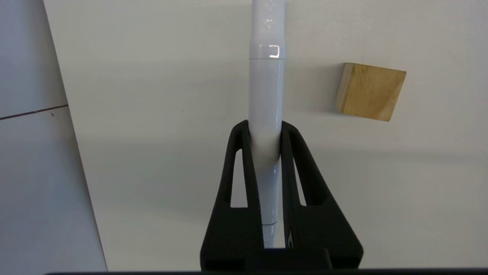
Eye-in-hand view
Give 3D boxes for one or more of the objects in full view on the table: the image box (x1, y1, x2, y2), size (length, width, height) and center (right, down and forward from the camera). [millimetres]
- wooden block: [336, 63, 406, 121]; [27, 25, 24]; [65, -26, 132] mm

